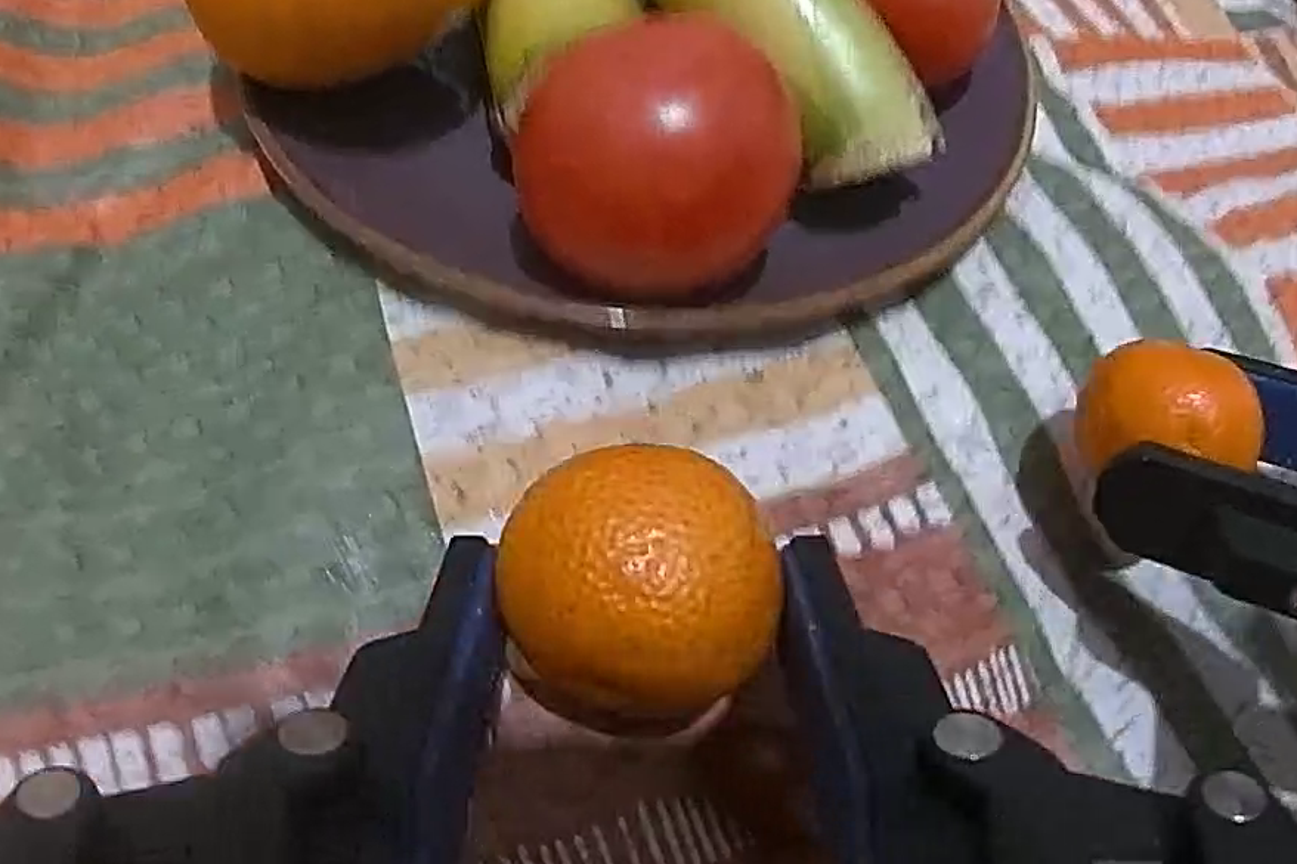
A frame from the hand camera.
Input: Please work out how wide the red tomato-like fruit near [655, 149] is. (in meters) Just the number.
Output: 0.048
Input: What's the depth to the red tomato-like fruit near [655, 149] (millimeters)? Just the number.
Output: 140
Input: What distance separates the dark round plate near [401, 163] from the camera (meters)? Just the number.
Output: 0.178
